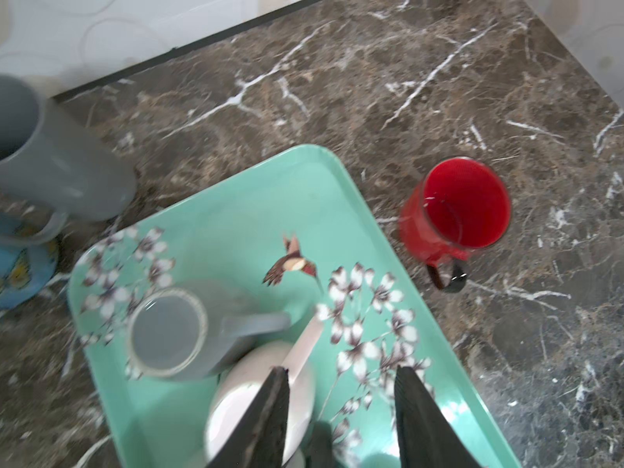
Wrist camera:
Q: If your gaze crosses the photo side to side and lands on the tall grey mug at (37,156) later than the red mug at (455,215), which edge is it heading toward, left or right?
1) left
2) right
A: 1
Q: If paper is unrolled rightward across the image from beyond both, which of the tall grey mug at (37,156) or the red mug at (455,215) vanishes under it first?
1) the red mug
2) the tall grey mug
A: 2
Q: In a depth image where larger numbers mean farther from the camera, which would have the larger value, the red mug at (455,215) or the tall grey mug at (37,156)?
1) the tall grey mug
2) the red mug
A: 2
